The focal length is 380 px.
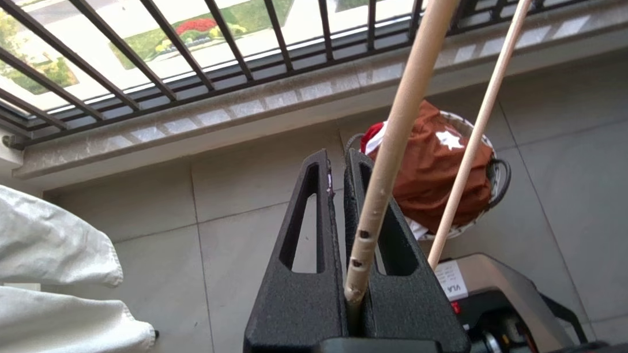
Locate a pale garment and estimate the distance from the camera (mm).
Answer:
[21, 271], 664 mm

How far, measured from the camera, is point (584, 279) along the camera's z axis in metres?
1.225

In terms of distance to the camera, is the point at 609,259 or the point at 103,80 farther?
the point at 609,259

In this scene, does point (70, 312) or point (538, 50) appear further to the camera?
point (538, 50)

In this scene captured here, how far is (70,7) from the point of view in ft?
2.667

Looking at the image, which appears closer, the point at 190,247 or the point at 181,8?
the point at 181,8

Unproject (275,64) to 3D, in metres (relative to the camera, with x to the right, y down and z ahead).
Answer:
(-0.119, -0.347, 1.162)

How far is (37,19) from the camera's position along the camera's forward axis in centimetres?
82.0

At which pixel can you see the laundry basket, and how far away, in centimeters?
(501, 176), 98.2 centimeters

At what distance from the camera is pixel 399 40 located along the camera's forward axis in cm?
113.6

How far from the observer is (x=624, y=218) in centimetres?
125.5

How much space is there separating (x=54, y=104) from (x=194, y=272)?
0.726 meters

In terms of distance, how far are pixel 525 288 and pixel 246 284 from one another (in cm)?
86.9

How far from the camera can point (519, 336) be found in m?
1.033

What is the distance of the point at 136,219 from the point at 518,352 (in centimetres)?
133.0

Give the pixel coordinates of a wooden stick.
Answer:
[395,132]

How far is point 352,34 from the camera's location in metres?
1.150

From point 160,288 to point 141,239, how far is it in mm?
200

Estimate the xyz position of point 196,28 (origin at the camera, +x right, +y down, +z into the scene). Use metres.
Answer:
(-0.301, -0.379, 0.956)

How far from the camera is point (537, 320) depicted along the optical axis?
96.6 cm
